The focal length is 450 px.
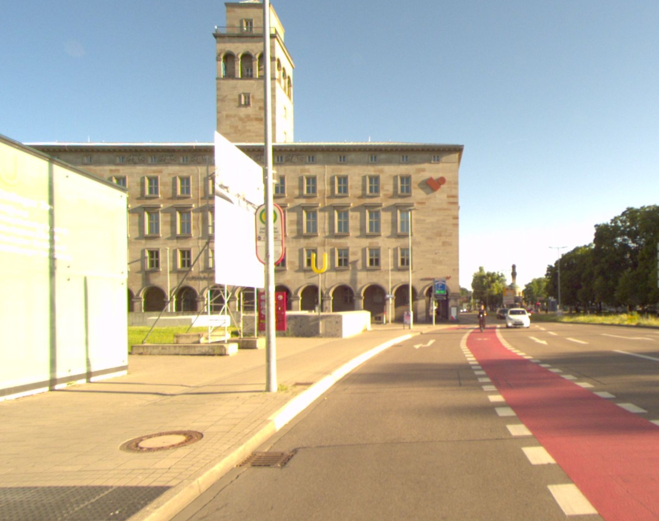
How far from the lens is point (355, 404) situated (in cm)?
785

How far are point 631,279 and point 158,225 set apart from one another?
208ft

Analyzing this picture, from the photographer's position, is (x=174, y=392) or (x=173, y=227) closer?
(x=174, y=392)

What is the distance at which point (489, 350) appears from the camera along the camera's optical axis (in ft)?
46.4

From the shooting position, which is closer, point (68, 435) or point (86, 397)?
point (68, 435)

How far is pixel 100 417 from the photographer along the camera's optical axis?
757 centimetres

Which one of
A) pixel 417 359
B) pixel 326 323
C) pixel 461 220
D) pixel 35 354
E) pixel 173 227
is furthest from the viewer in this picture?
pixel 173 227

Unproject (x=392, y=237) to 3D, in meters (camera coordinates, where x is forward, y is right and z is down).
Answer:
(51.75, 7.65, -2.58)

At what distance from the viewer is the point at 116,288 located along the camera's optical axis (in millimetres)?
11374

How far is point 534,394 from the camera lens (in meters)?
7.15

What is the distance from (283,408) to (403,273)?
147ft

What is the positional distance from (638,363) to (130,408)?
10.8 m

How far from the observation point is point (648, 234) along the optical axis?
6020cm

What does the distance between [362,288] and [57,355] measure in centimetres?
4335

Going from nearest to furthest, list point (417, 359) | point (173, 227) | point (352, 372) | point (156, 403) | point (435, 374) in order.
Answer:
point (156, 403) → point (435, 374) → point (352, 372) → point (417, 359) → point (173, 227)

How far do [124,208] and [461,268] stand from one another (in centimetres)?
4264

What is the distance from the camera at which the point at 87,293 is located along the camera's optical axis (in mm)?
10481

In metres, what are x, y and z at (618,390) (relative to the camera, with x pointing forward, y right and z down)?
(6.91, 5.16, 2.27)

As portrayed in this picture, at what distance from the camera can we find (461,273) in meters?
49.6

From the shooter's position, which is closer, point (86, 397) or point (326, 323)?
point (86, 397)

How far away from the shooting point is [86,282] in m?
10.4

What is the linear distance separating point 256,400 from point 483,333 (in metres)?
17.8

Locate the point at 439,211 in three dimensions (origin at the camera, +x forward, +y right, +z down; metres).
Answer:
(50.31, 12.84, -5.61)
